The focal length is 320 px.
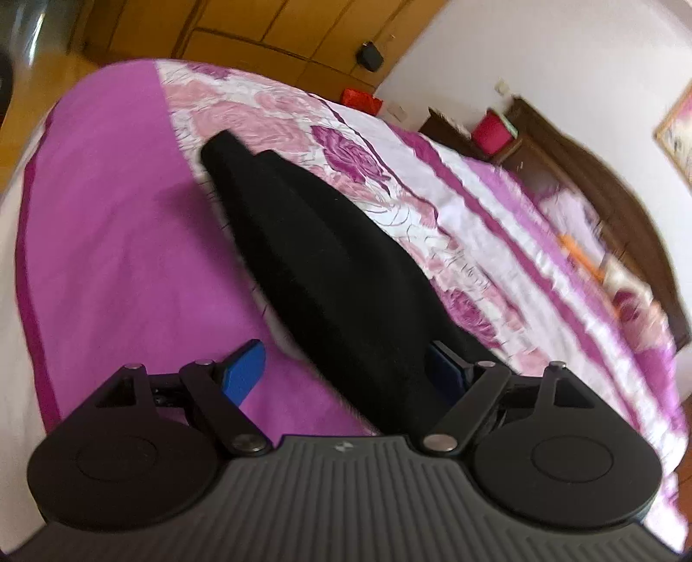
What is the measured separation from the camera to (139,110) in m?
0.20

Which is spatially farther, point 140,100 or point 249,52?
point 249,52

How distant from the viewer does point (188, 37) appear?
3.588 ft

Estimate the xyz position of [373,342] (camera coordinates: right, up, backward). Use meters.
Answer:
(0.013, -0.034, -0.149)

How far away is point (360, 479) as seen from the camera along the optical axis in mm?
49

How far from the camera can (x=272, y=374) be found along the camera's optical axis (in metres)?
0.13

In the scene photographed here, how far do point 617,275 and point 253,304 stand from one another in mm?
1727

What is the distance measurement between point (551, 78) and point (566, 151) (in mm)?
541

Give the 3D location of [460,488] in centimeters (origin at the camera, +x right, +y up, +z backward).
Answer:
(2.1, -3.9, -4.5)

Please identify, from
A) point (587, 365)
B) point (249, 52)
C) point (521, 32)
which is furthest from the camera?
point (521, 32)

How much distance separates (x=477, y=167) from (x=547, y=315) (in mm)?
891

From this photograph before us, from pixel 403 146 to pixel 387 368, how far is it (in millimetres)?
519

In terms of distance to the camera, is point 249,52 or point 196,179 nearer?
point 196,179

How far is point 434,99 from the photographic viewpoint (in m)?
2.10

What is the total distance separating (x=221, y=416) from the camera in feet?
0.22

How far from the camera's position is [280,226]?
159 millimetres

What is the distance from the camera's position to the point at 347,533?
37mm

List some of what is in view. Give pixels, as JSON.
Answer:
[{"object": "wooden floor", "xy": [26, 87]}]
